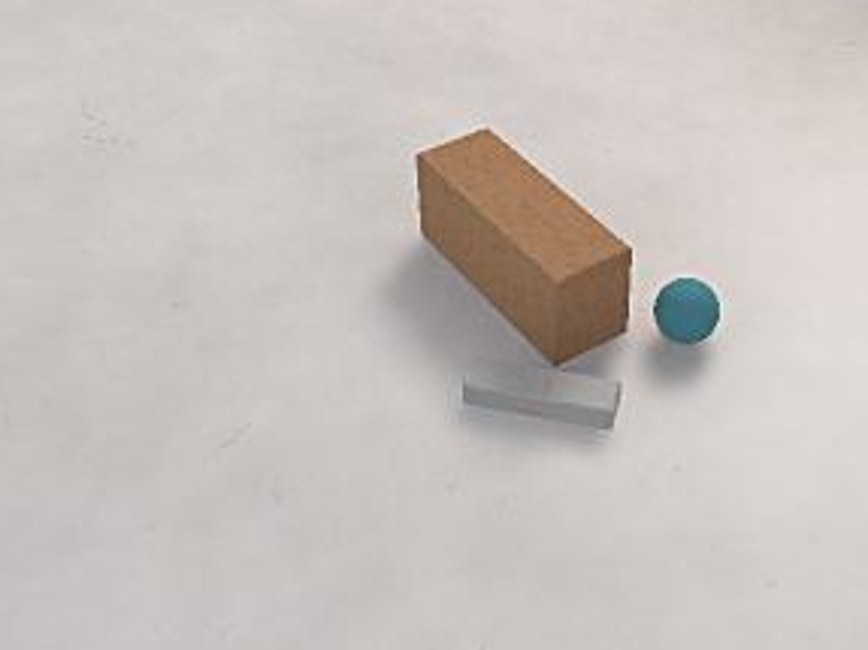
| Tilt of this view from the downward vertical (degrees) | 47 |
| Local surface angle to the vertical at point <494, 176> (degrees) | 90 |
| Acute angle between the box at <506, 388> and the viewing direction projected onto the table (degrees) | 69 |
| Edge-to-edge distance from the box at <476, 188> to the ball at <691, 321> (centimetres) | 0.9 |
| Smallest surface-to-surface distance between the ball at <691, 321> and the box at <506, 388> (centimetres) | 3.1 |
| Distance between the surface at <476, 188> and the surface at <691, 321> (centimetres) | 9.8 |
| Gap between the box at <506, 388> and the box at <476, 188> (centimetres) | 1.0 |
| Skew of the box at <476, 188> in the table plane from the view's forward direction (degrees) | 28 |
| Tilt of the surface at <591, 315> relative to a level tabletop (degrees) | 90 |
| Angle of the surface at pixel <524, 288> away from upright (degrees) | 0 |
